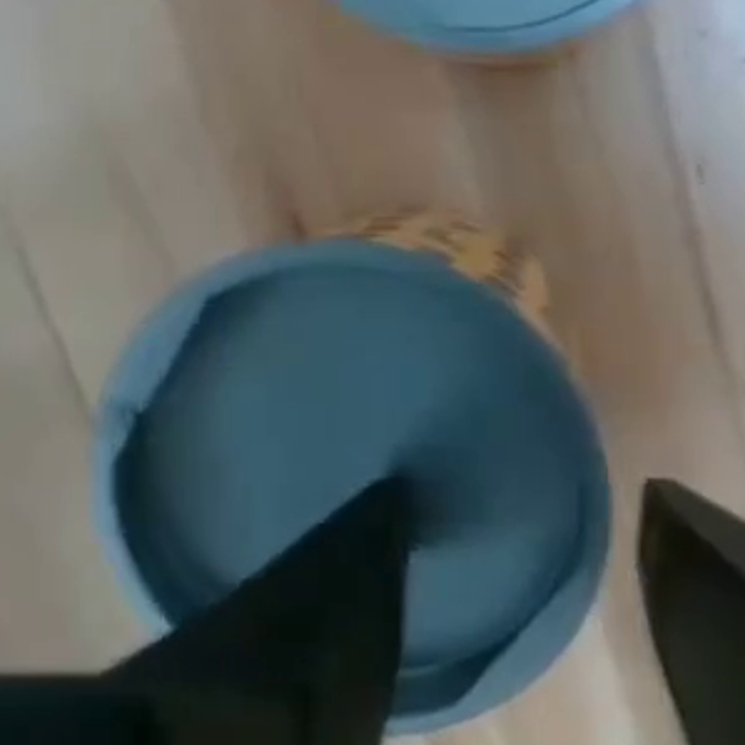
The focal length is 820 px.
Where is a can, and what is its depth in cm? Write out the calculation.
Location: (347, 362)
Edges: (109, 559), (592, 417)
Size in pixels = sqrt((592 - 109)^2 + (559 - 417)^2) = 503 px
Real size ≈ 6.1 cm
Depth = focal length * real size / size in pixels = 820 * 6.1 / 503 = 9.9 cm
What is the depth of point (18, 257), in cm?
15.6
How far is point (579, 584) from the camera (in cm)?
9.8
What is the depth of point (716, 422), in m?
0.148
